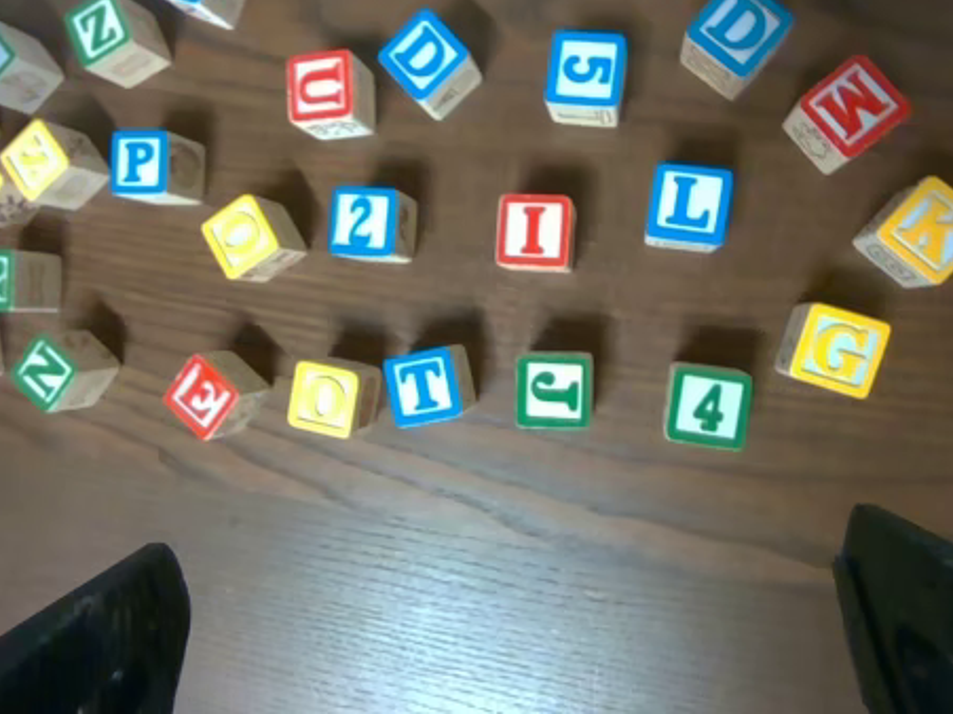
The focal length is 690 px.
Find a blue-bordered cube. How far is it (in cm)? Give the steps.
Location: (588, 58)
Edges: (547, 74), (625, 81)
Apparent size = √((625 − 547)² + (81 − 74)²) = 78 px
True size ≈ 3.2 cm
Depth = focal length × true size / apparent size = 690 × 3.2 / 78 = 28.3 cm
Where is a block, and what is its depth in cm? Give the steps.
Location: (850, 110)
Edges: (820, 82), (869, 145)
Apparent size = √((869 − 820)² + (145 − 82)²) = 80 px
True size ≈ 3.1 cm
Depth = focal length × true size / apparent size = 690 × 3.1 / 80 = 26.7 cm
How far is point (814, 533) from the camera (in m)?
0.29
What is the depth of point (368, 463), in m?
0.33
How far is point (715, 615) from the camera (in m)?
0.30
